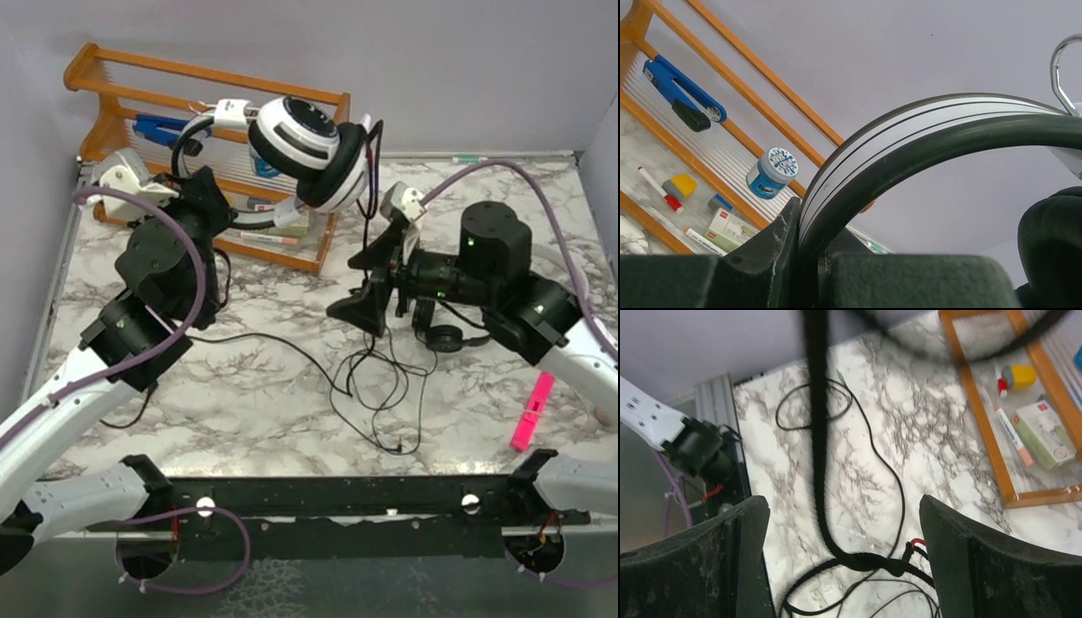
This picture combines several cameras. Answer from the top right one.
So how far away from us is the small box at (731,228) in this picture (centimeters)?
54.5 cm

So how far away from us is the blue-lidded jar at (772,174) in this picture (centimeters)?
46.6 cm

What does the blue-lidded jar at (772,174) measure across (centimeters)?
6.1 cm

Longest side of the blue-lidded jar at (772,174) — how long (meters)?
0.091 m

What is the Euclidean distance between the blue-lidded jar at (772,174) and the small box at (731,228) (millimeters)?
158 mm

